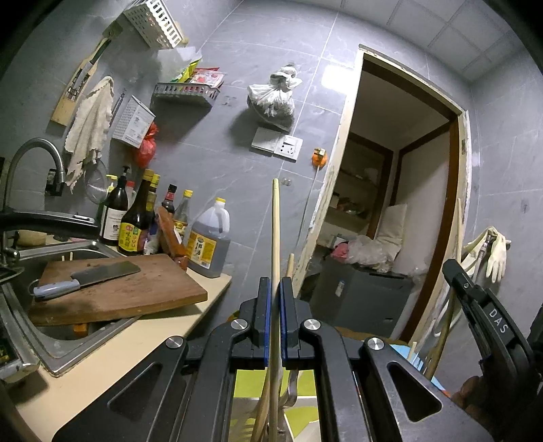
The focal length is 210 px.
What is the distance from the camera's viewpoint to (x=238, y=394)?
215 mm

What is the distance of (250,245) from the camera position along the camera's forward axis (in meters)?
0.725

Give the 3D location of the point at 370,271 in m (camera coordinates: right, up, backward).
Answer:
(0.579, -0.250, -1.121)

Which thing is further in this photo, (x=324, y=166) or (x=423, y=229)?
(x=423, y=229)

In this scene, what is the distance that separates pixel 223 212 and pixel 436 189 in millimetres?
1401

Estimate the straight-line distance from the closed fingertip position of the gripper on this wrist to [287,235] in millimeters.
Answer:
596

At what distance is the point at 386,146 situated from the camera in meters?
1.884

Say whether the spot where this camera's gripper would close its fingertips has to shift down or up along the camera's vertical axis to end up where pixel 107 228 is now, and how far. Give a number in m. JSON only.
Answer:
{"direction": "up", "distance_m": 0.037}

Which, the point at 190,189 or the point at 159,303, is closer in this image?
the point at 159,303

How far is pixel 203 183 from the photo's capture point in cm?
71.8

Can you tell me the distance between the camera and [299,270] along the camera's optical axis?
73.5 centimetres

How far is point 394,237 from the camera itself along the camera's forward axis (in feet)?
4.903

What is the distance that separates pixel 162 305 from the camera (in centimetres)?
31.9

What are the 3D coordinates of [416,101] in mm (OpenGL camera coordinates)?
(1178, 1048, -1153)

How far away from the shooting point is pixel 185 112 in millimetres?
707

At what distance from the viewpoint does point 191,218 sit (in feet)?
2.374

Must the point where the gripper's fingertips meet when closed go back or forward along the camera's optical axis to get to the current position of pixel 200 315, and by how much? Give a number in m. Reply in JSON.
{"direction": "forward", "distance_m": 0.271}

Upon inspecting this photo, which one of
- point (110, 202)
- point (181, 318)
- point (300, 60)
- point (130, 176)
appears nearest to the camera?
point (181, 318)

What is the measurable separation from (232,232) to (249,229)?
6.4 cm

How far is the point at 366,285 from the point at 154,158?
124.2cm

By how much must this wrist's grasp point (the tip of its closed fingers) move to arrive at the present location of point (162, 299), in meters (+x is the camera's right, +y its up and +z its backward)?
(-0.203, -0.093, -0.199)

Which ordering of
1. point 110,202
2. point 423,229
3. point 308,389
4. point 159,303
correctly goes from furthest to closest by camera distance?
point 423,229 → point 110,202 → point 159,303 → point 308,389

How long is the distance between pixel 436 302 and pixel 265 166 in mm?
984

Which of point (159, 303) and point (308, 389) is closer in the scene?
point (308, 389)

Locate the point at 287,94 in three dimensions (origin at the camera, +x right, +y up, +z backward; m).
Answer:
(0.053, 0.480, -0.630)

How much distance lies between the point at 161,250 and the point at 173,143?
42.8 cm

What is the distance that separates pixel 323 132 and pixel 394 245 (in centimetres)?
120.6
